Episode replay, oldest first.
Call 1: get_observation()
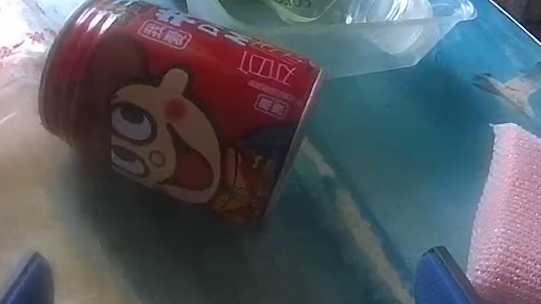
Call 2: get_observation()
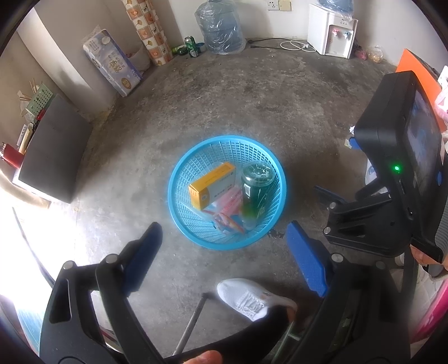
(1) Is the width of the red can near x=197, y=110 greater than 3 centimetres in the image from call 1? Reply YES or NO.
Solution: YES
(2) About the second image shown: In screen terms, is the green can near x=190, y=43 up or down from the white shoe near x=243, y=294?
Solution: up
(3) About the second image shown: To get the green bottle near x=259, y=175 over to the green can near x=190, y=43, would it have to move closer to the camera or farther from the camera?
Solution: farther
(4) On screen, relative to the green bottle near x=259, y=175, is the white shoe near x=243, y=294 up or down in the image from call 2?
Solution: down
